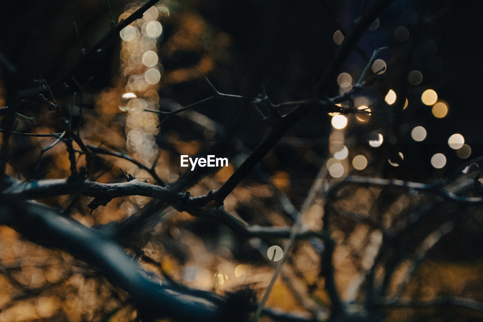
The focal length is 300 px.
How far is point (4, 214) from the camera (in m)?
0.339
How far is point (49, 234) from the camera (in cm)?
34.9
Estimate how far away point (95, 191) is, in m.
0.361
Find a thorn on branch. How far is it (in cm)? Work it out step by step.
Pixel: (79, 39)
Opposite edges: (74, 21), (83, 54)
Size in the image = sqrt((83 - 74)**2 + (54 - 21)**2) = 34 px
Actual size ~ 4.5 cm
Distance from the camera = focal length * actual size / size in the image = 300 * 4.5 / 34 = 39.7 cm
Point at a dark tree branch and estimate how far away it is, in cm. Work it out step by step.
Pixel: (128, 158)
Opposite edges: (88, 143), (165, 184)
Size in the image = sqrt((165 - 88)**2 + (184 - 143)**2) = 87 px
Actual size ~ 13.2 cm
Distance from the camera = focal length * actual size / size in the image = 300 * 13.2 / 87 = 45.5 cm
